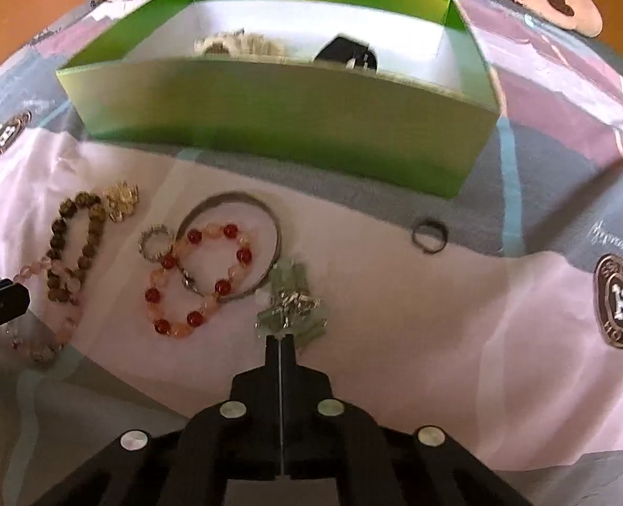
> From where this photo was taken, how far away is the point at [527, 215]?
About 183 mm.
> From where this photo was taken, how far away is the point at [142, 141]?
About 199 mm.
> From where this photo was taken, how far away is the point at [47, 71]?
About 288 mm.
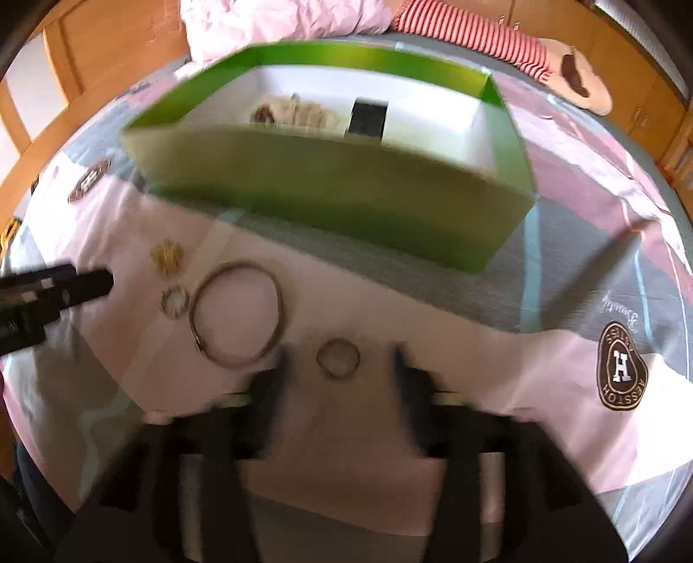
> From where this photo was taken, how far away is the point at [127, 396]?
About 112 mm.
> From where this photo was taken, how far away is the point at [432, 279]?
About 151 mm.
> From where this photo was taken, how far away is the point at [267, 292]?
About 146 mm.
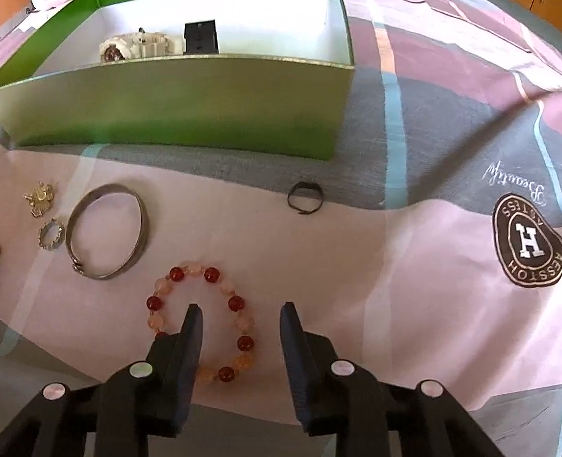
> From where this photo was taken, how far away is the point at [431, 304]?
About 151 mm.
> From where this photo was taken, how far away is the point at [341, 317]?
About 146 mm.
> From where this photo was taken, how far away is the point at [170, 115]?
About 162 mm.
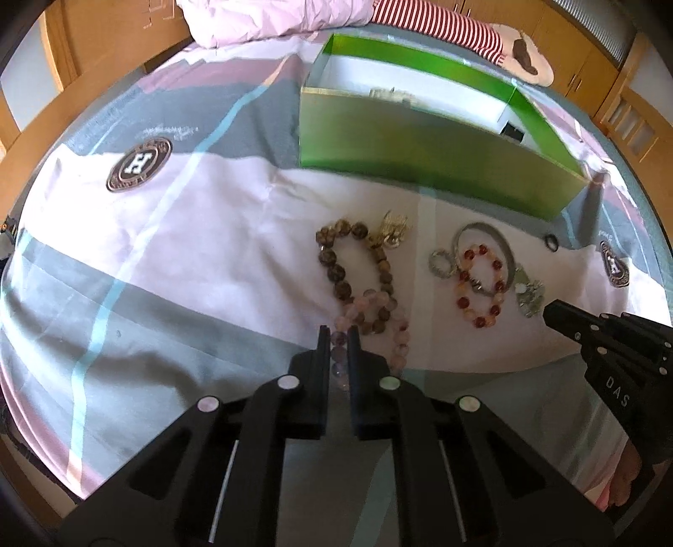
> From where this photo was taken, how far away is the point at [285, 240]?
About 167 mm.
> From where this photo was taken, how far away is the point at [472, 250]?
About 180 mm.
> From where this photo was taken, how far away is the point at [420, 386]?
About 134 mm.
